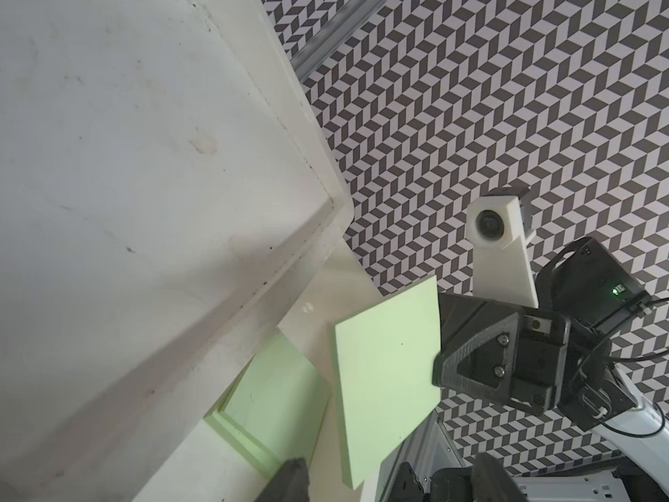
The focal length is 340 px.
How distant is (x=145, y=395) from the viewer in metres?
0.120

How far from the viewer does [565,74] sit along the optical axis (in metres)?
0.561

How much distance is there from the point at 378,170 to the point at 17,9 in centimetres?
63.4

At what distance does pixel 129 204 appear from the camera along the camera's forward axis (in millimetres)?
148

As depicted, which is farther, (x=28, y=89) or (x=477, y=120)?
(x=477, y=120)

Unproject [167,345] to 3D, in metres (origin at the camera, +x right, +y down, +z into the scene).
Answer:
(-0.062, 0.034, 0.136)

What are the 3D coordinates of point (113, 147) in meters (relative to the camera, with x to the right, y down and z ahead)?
(-0.088, -0.039, 0.153)

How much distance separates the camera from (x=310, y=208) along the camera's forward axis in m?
0.260

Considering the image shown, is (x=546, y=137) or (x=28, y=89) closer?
(x=28, y=89)

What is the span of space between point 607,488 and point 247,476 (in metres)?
0.464

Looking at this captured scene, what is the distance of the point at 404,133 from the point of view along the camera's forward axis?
69.9 centimetres

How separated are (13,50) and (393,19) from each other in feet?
2.209

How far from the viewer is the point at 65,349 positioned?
0.111 meters

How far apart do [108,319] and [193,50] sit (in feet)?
0.575

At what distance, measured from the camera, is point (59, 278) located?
0.386 ft

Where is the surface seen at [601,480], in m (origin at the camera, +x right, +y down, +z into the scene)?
(0.350, 0.282, 0.394)

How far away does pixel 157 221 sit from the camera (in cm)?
15.4

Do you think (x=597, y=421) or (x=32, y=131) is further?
(x=597, y=421)

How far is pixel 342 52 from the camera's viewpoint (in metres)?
0.723

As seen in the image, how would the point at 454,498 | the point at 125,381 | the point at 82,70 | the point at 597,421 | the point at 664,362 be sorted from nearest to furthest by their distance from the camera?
the point at 125,381 < the point at 82,70 < the point at 597,421 < the point at 454,498 < the point at 664,362

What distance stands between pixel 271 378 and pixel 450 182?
1.824ft

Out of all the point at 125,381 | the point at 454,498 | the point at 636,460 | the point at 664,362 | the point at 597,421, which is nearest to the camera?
the point at 125,381

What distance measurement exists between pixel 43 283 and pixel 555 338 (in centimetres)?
25.9
